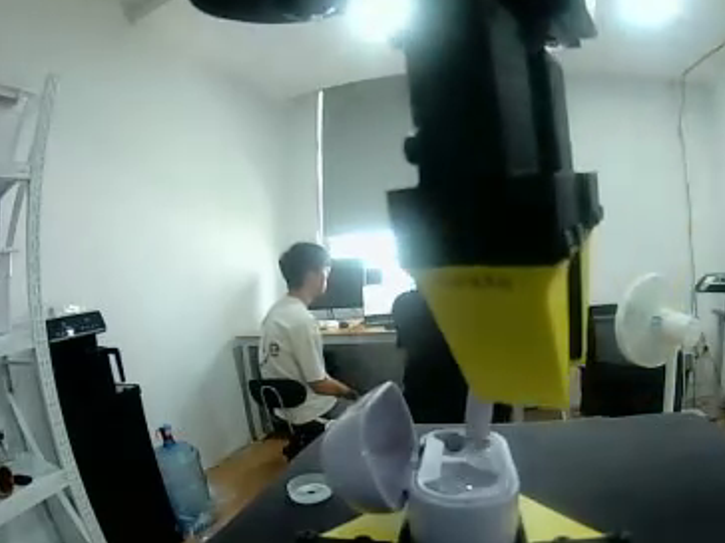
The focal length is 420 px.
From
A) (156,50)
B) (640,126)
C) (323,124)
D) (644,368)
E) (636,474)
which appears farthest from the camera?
(323,124)

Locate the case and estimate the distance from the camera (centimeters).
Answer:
(463,496), 7.2 centimeters

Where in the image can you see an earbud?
[481, 422]

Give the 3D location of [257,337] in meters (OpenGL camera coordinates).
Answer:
(-0.635, -0.370, -2.446)

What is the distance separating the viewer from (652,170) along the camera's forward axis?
230.9 cm

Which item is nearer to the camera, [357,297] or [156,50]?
[156,50]

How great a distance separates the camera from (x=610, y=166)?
241.5 cm

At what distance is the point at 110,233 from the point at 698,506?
2.213m

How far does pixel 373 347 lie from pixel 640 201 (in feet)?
6.581

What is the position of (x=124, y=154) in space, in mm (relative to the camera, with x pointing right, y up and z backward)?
(-1232, 629, -1832)

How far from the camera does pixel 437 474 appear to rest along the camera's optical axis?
81 mm

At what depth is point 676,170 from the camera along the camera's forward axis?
88.19 inches

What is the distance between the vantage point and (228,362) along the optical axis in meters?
2.449

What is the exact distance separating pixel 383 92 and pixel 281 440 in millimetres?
2501

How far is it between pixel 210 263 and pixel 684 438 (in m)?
2.412

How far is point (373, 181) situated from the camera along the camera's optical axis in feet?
9.655

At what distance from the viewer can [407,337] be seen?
1.838 m

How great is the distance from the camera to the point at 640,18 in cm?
172.4
